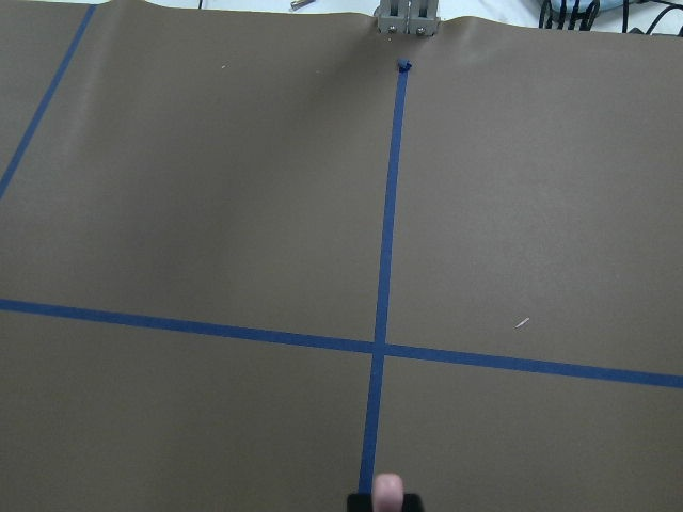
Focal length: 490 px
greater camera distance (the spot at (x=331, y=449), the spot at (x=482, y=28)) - the spot at (x=482, y=28)
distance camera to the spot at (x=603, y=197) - 18.7 inches
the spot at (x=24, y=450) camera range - 15.5 inches
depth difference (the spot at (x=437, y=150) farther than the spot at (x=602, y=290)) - 2.9 inches
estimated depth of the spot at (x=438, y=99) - 21.1 inches
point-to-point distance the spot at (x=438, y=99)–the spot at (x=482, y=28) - 4.7 inches
